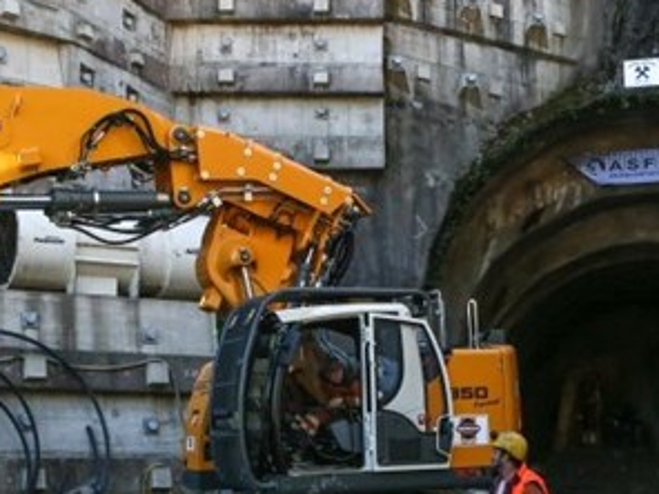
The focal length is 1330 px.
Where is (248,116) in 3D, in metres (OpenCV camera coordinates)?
(-1.59, -2.53, 26.12)

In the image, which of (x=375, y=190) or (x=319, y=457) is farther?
(x=375, y=190)

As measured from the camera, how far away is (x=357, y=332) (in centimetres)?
1161

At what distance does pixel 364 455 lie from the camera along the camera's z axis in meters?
11.3

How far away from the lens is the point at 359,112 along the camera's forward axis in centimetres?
2612

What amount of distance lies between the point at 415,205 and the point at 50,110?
15.1 metres

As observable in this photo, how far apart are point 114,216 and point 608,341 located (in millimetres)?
31226

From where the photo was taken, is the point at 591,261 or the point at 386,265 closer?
the point at 386,265

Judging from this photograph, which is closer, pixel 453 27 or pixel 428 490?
pixel 428 490

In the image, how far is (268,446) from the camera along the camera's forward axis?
37.2ft

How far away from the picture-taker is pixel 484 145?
27554 millimetres

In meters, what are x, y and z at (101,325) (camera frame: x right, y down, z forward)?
(-3.48, 1.20, 20.19)

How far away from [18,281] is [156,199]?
8601 millimetres

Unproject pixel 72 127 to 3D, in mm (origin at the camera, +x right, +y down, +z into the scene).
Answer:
(-2292, -1060, 11867)

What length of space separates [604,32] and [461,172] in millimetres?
5486

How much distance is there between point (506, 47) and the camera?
28.6 metres

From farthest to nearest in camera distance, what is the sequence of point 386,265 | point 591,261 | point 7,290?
point 591,261
point 386,265
point 7,290

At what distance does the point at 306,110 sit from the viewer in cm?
2610

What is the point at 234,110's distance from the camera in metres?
26.2

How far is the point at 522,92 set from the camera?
94.1 ft

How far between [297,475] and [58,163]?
3.45 metres

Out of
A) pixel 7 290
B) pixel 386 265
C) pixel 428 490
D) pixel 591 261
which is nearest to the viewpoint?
pixel 428 490

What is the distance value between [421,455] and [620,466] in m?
23.2
